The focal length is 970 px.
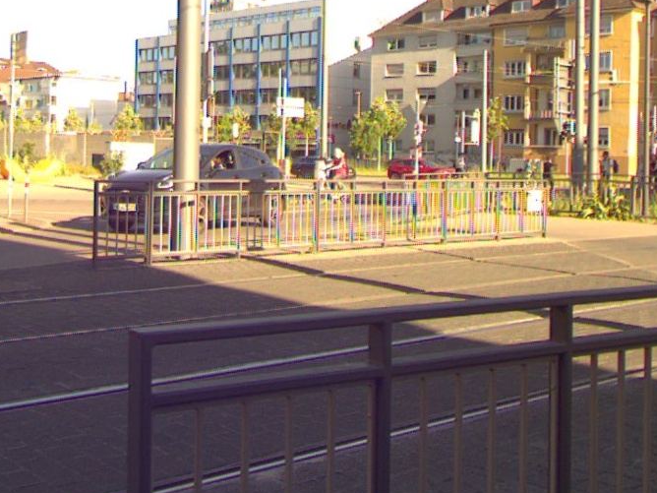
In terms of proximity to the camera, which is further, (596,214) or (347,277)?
(596,214)

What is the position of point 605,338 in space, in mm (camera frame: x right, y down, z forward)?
(1943, 618, 7738)

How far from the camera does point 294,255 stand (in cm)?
1228

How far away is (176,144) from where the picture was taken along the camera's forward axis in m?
11.8

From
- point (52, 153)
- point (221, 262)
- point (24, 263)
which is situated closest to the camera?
point (24, 263)

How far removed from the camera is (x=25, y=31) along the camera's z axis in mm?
18624

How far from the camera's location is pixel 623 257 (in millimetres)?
14016

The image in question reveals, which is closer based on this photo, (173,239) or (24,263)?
(24,263)

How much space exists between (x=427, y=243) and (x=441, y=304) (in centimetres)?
528

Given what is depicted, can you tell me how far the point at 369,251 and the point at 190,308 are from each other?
16.8 ft

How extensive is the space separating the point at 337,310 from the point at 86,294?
2.28 meters

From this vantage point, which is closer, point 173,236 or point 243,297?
point 243,297

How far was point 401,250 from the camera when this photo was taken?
1338 cm

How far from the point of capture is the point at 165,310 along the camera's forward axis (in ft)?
26.6

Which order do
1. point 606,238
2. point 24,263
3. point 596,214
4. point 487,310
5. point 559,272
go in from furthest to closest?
1. point 596,214
2. point 606,238
3. point 559,272
4. point 24,263
5. point 487,310

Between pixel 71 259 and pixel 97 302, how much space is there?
2.42m

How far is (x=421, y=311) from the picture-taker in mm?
8639

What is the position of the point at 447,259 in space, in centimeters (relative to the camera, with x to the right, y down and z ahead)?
(144, 13, 1289)

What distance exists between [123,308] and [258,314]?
3.67 ft

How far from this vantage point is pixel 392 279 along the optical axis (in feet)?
35.0

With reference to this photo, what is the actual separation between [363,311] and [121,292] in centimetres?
221

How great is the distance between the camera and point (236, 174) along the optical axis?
1203 centimetres

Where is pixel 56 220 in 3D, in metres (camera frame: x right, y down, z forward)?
(-4.88, -0.40, 16.94)
